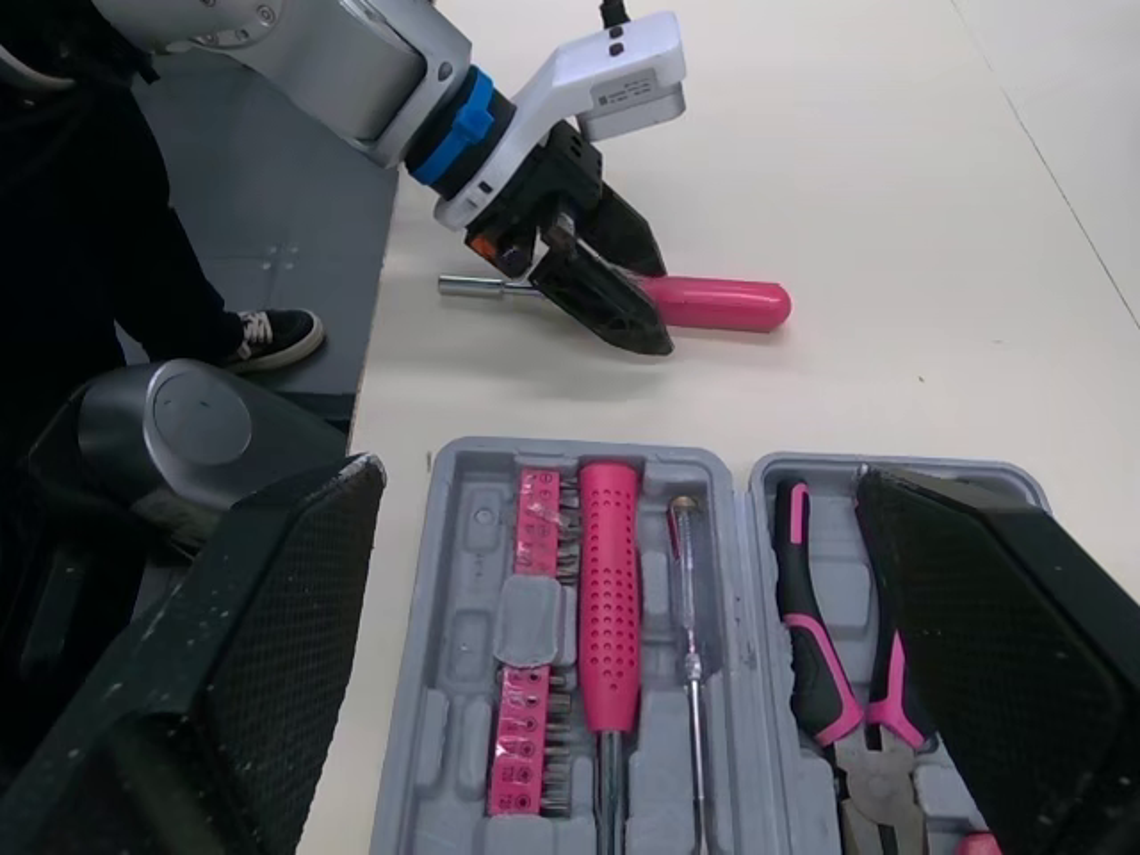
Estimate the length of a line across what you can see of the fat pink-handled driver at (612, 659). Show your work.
True size ≈ 2.0 cm
Edges: (579, 659), (638, 659)
Size in the image = 638 - 579 = 59 px
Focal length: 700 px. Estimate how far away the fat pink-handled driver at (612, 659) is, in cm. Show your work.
Distance from the camera = focal length · true size / size in the image = 700 · 2.0 / 59 = 23.7 cm
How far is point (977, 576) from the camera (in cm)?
7.4
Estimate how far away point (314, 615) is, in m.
0.075
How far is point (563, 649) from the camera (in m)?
0.245
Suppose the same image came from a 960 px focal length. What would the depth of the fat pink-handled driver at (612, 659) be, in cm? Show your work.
Distance from the camera = focal length · true size / size in the image = 960 · 2.0 / 59 = 32.5 cm
